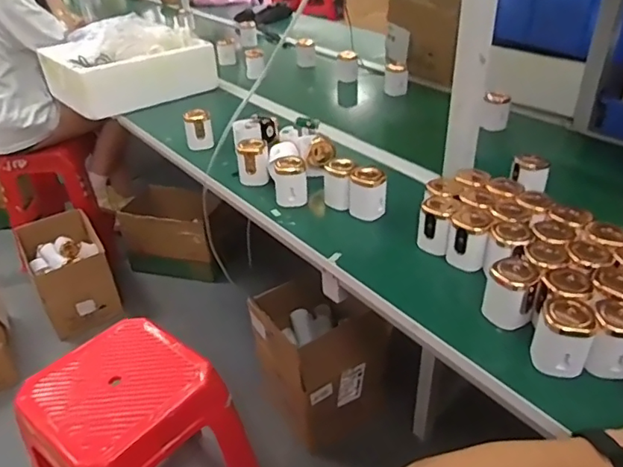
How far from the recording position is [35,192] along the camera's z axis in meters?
2.077

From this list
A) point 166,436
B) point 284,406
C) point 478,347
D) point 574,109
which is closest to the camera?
point 478,347

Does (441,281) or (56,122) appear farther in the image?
(56,122)

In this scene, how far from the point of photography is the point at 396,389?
128.9cm

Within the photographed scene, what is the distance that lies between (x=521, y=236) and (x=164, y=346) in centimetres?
69.0

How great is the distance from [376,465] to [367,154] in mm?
748

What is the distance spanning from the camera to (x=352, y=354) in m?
1.295

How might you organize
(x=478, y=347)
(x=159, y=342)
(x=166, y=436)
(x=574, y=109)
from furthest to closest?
(x=574, y=109)
(x=159, y=342)
(x=166, y=436)
(x=478, y=347)

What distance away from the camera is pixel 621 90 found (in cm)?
104.5

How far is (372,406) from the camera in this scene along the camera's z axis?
128.9cm

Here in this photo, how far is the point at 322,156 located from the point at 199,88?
23.42 inches

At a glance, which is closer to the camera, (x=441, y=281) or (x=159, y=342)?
(x=441, y=281)

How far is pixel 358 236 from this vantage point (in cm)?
88.4

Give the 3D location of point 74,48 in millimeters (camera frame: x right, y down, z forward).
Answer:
(-612, -478, 1391)

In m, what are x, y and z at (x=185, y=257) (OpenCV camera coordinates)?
(-0.426, 0.083, 1.794)

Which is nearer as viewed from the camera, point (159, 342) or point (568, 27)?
point (159, 342)

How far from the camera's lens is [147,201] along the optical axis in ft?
6.792

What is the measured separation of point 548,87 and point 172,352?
39.08 inches

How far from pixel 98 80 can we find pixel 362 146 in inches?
25.96

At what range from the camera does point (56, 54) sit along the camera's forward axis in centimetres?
140.2

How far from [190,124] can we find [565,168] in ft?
2.517

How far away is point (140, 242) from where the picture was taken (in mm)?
1843

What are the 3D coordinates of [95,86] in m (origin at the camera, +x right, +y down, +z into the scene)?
(-0.509, -0.348, 1.265)
